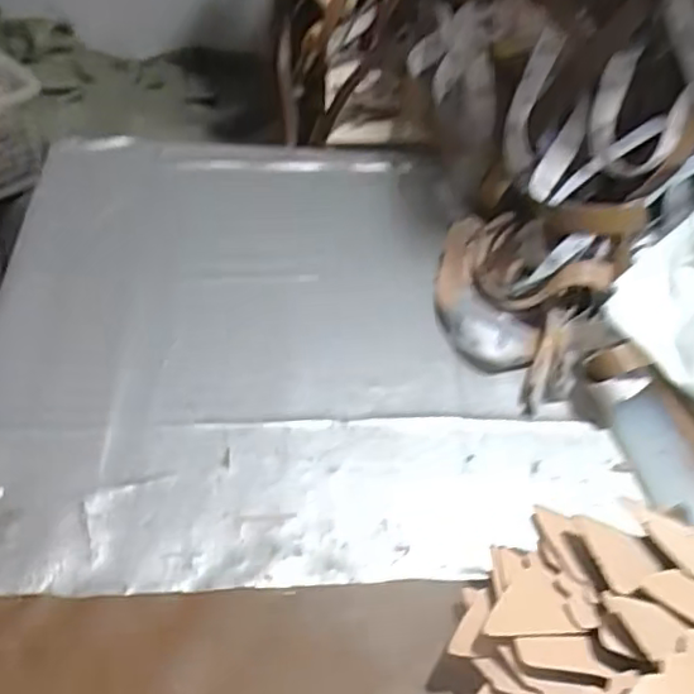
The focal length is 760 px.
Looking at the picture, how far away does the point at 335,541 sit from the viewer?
557 millimetres

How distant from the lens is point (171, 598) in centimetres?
52.2

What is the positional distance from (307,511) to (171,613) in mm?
126

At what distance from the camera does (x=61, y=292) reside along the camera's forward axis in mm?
713

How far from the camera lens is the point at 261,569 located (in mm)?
536

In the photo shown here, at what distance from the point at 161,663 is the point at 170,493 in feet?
0.442

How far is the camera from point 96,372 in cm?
66.1

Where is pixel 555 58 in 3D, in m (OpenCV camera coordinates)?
(0.180, -0.237, 0.687)

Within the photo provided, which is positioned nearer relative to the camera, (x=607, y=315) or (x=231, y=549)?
(x=231, y=549)

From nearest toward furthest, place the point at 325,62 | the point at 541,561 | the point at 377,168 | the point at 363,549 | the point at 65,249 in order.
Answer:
the point at 541,561 < the point at 363,549 < the point at 65,249 < the point at 377,168 < the point at 325,62

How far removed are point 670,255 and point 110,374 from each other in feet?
1.572

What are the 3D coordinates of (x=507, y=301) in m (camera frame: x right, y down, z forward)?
(0.155, -0.038, 0.732)

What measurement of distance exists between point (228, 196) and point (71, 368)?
0.870 feet

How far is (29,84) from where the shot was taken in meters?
1.289

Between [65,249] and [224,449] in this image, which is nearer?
[224,449]

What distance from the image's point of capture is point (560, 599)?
47.0 centimetres

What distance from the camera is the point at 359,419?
633 millimetres

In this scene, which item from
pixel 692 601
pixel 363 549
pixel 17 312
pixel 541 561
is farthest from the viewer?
pixel 17 312

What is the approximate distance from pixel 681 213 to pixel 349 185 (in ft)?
1.134

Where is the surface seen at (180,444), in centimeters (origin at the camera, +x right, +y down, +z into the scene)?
(-13.1, 8.1, 60.9)

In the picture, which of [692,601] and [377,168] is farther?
[377,168]

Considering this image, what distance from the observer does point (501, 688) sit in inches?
16.95

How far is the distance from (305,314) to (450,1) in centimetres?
34.2
